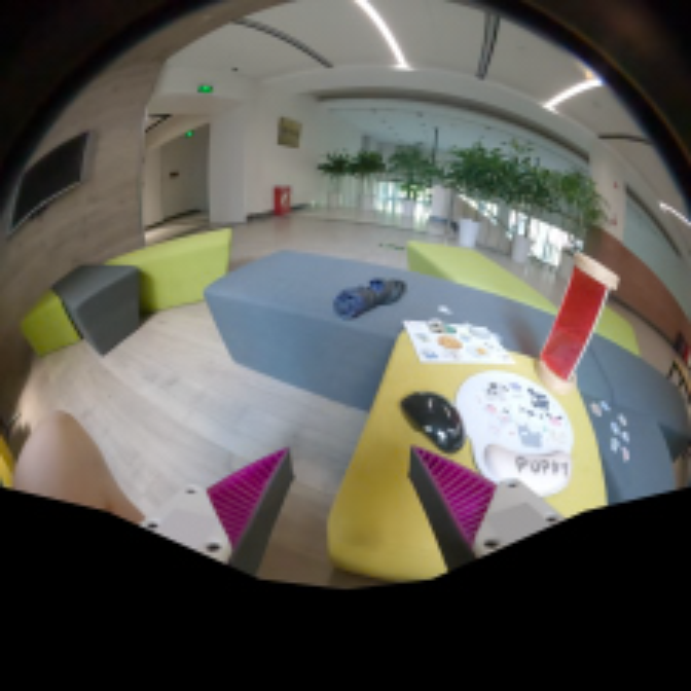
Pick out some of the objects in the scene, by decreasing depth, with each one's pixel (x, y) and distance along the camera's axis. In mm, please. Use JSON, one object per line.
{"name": "green potted plant", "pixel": [337, 165], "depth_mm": 5541}
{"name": "green potted plant", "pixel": [368, 168], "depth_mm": 5376}
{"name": "green potted plant", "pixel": [411, 168], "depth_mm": 5024}
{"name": "red fire extinguisher box", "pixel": [282, 192], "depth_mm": 4849}
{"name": "framed wall picture", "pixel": [288, 131], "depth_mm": 4328}
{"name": "green potted plant", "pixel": [479, 174], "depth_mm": 3007}
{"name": "green potted plant", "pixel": [532, 189], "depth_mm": 2738}
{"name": "green upholstered bench", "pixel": [174, 273], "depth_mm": 1375}
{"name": "green upholstered bench", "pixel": [464, 266], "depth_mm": 1153}
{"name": "dark gray ottoman", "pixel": [276, 319], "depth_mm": 764}
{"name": "black computer mouse", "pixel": [430, 414], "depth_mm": 335}
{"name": "white mouse pad", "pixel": [516, 430], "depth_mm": 325}

